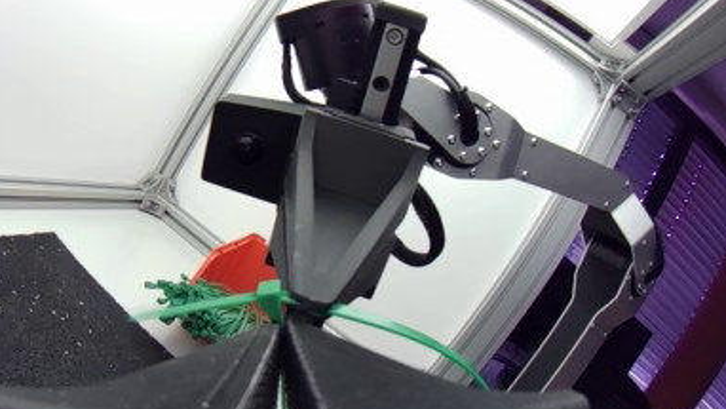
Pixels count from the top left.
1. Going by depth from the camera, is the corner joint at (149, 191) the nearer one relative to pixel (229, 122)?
No
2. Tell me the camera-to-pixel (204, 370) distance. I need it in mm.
61
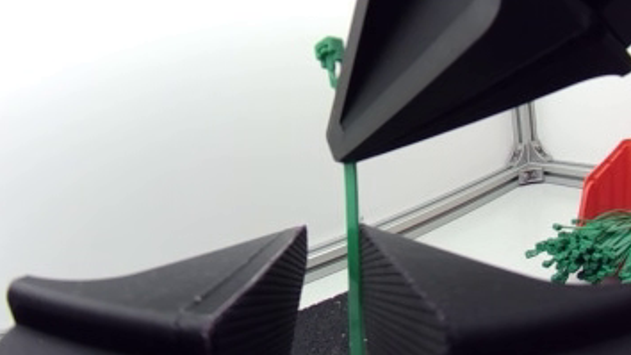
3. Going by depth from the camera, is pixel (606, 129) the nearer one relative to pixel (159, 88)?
No
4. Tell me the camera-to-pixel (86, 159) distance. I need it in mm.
488
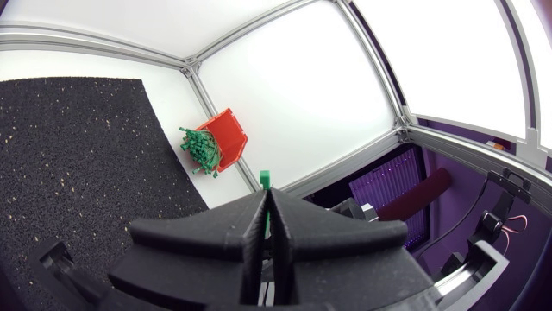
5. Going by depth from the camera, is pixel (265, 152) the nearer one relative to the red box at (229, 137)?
No
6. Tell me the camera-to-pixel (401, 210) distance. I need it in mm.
2007
